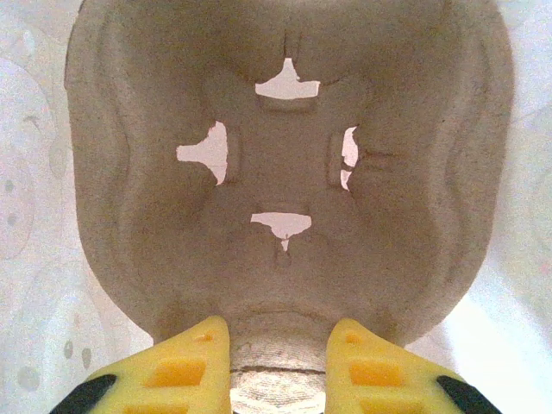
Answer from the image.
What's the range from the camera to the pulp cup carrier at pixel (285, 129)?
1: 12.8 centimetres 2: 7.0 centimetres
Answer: 1: 12.8 centimetres
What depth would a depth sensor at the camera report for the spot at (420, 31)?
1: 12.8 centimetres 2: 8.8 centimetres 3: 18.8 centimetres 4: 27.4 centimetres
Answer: 2: 8.8 centimetres
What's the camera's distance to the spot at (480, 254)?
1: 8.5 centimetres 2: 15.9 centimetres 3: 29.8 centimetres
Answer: 1: 8.5 centimetres
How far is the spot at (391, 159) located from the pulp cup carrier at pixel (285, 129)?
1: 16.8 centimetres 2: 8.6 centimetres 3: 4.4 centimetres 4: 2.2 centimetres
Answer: 3: 4.4 centimetres
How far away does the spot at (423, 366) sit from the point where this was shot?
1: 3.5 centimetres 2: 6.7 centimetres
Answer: 2: 6.7 centimetres
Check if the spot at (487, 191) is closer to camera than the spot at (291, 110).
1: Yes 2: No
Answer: 1: Yes
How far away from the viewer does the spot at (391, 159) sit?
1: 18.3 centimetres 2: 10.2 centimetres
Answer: 2: 10.2 centimetres
